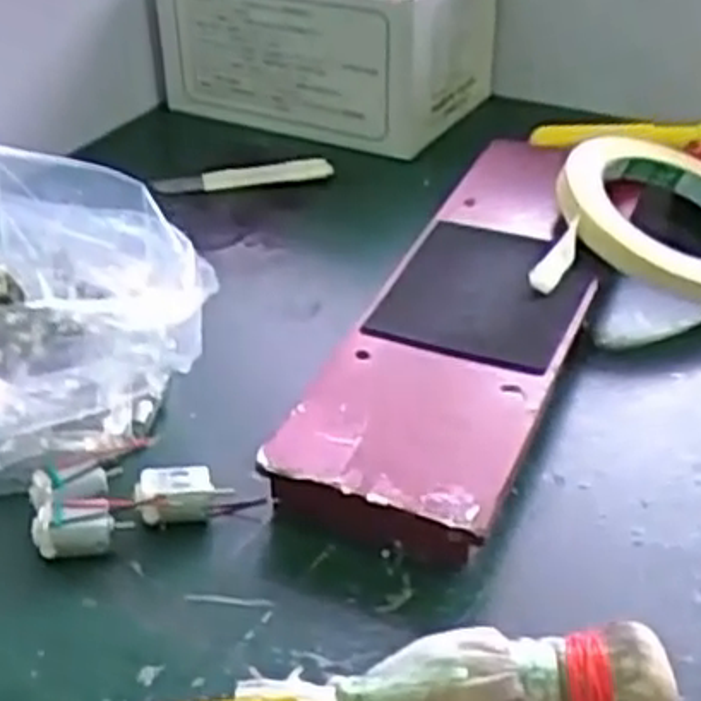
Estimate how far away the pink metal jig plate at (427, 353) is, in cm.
47.4
